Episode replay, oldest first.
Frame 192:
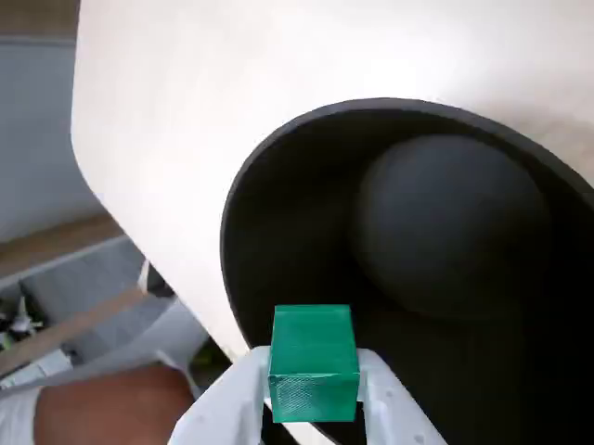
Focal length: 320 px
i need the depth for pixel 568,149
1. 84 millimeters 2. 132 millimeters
2. 132 millimeters
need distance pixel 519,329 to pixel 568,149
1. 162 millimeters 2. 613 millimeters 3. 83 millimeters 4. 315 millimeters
3. 83 millimeters
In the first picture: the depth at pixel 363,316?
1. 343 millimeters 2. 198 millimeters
2. 198 millimeters
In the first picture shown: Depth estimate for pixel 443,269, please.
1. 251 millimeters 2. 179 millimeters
2. 179 millimeters
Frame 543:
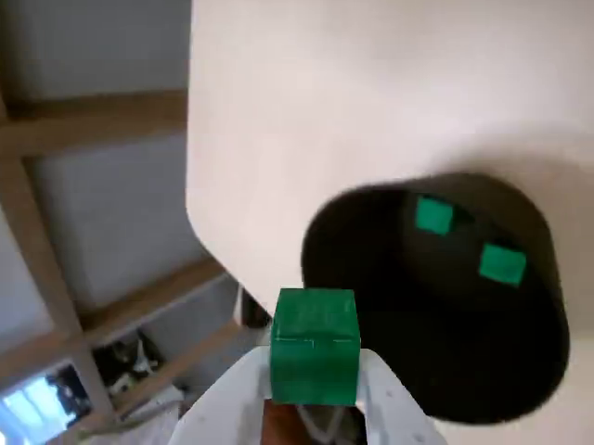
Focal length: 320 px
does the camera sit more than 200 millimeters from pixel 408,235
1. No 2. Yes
2. Yes
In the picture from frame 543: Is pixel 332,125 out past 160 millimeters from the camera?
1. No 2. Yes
2. Yes
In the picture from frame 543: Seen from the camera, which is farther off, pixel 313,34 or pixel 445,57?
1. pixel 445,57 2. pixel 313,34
2. pixel 313,34
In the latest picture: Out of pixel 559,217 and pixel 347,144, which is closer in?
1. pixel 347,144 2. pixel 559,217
2. pixel 559,217
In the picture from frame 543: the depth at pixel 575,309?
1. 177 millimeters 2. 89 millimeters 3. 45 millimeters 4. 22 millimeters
1. 177 millimeters
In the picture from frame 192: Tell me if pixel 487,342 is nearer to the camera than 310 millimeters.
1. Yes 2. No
1. Yes
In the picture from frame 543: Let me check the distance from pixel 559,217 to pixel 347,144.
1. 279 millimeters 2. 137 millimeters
2. 137 millimeters
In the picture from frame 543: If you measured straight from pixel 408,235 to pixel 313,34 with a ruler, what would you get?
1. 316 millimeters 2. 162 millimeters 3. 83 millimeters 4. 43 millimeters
2. 162 millimeters
